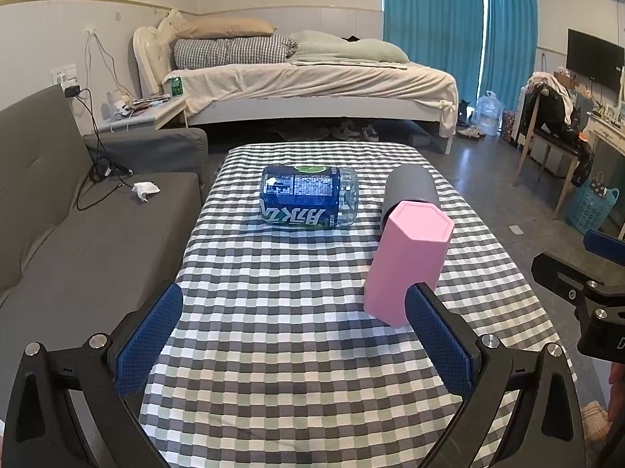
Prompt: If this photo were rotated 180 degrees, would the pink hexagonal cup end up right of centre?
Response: no

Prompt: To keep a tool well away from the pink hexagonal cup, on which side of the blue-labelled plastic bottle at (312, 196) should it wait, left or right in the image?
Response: left

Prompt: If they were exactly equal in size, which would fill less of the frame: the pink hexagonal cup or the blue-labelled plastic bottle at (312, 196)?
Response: the blue-labelled plastic bottle

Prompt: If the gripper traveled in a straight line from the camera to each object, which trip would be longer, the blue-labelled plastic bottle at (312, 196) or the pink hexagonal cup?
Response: the blue-labelled plastic bottle

